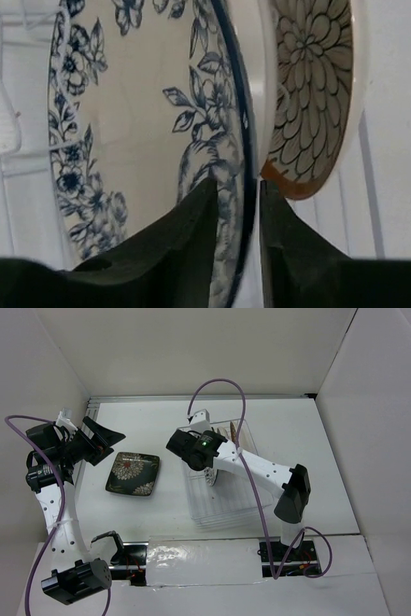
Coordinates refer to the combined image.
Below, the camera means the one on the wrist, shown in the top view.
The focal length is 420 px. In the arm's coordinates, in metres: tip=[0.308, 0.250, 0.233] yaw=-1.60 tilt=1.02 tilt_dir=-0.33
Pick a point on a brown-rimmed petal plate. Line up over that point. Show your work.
Brown-rimmed petal plate: at (314, 41)
Spot straight below the gripper: (237, 189)
Offset right in the image ≈ 0.095 m
Offset up in the image ≈ 0.092 m
Image right, in the arm's axes = (cos(yaw), sin(yaw)) = (cos(-1.60), sin(-1.60)) = (-0.029, -1.000)
Image up, in the arm's axes = (-sin(yaw), cos(yaw)) = (1.000, -0.029)
Move = offset right · image right + offset up · image up = 0.095 · (-0.029, -1.000) + 0.092 · (1.000, -0.029) = (0.089, -0.098) m
Goal = tip + move = (0.308, 0.250) + (0.089, -0.098) = (0.397, 0.152) m
Distance to move = √(0.089² + (-0.098)²) = 0.132 m
Lined up already (within 0.02 m)? 0.132 ≥ 0.02, so no
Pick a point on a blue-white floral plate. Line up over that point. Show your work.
Blue-white floral plate: at (138, 95)
Spot straight below the gripper: (237, 189)
Offset right in the image ≈ -0.021 m
Offset up in the image ≈ 0.044 m
Image right, in the arm's axes = (cos(yaw), sin(yaw)) = (cos(-1.60), sin(-1.60)) = (-0.029, -1.000)
Image up, in the arm's axes = (-sin(yaw), cos(yaw)) = (1.000, -0.029)
Move = offset right · image right + offset up · image up = -0.021 · (-0.029, -1.000) + 0.044 · (1.000, -0.029) = (0.045, 0.020) m
Goal = tip + move = (0.308, 0.250) + (0.045, 0.020) = (0.353, 0.270) m
Distance to move = √(0.045² + 0.020²) = 0.049 m
Lined up already (within 0.02 m)? 0.049 ≥ 0.02, so no
